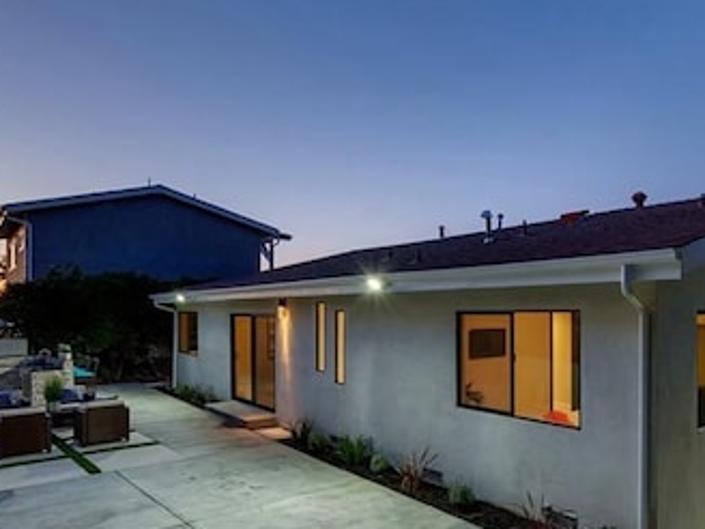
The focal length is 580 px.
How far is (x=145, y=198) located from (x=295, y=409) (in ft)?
45.2

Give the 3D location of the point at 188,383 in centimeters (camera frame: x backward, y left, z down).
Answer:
(-1556, 433, 327)

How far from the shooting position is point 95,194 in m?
20.5

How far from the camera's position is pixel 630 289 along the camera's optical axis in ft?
15.4

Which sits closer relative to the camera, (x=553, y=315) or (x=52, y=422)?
(x=553, y=315)

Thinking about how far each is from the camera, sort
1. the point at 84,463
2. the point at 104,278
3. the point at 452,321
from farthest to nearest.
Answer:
the point at 104,278
the point at 84,463
the point at 452,321

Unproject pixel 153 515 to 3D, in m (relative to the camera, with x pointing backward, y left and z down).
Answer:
(-6.22, 2.14, 2.76)

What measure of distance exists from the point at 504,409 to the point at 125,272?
55.7 feet

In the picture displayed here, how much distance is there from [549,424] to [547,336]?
1033 mm

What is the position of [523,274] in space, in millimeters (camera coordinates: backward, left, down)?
(-5403, -1649, 113)

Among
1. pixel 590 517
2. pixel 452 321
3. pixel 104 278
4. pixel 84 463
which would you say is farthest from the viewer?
pixel 104 278

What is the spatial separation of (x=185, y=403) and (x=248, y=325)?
286cm

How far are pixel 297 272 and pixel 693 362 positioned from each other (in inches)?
334

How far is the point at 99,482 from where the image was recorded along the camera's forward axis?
24.4 ft

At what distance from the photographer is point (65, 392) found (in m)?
11.1

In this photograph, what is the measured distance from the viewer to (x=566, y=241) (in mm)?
6496

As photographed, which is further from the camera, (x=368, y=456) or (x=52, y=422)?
(x=52, y=422)

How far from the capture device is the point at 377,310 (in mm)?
8375

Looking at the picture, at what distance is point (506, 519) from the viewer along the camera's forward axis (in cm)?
583

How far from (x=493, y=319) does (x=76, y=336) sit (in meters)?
14.7

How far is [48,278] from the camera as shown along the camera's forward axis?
18.0 m

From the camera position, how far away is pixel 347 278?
808cm

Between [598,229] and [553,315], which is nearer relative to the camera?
[553,315]
